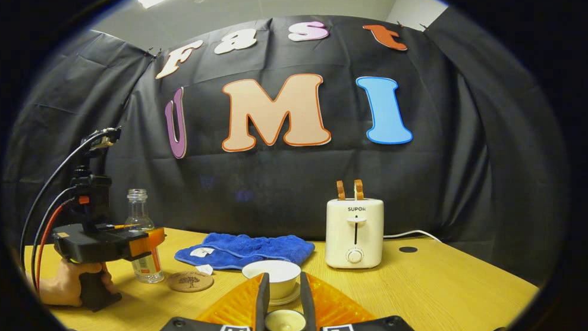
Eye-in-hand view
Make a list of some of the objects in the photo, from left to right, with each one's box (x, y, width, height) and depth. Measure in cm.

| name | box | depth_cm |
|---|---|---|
| decorative wall letter | [165, 88, 22, 70] | 65.7 |
| round wooden coaster | [168, 271, 46, 21] | 30.5 |
| blue towel | [175, 233, 140, 37] | 46.1 |
| decorative wall letter | [222, 74, 109, 78] | 58.3 |
| white bowl | [242, 260, 59, 39] | 28.0 |
| white toaster | [325, 199, 59, 69] | 36.7 |
| decorative wall letter | [356, 77, 57, 67] | 53.9 |

